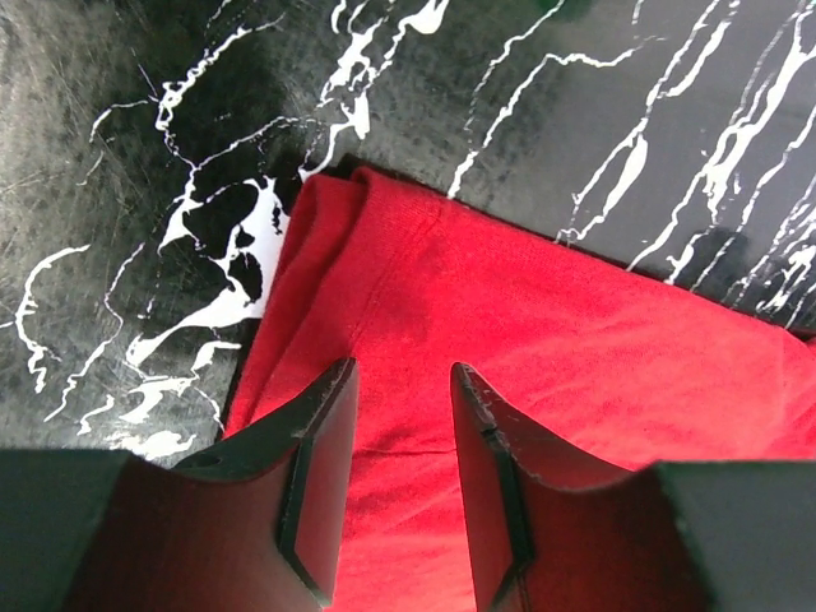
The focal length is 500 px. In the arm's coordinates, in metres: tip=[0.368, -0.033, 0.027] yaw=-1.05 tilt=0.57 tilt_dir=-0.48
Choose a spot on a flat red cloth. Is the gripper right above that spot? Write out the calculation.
Flat red cloth: at (574, 357)
Going straight down, the gripper lands at: (385, 352)
Error right in the picture ≈ 0.088 m
Error up in the picture ≈ -0.032 m
Picture right, in the arm's axes = (cos(yaw), sin(yaw)) = (cos(-1.05), sin(-1.05)) = (0.498, -0.867)
Picture up, in the arm's axes = (-sin(yaw), cos(yaw)) = (0.867, 0.498)
Move = error right * picture right + error up * picture up = 0.088 * (0.498, -0.867) + (-0.032) * (0.867, 0.498) = (0.016, -0.092) m
New position = tip + move = (0.368, -0.033) + (0.016, -0.092) = (0.384, -0.125) m
Distance to move = sqrt(0.016^2 + (-0.092)^2) = 0.093 m
Lined up (within 0.02 m)? 0.093 >= 0.02, so no
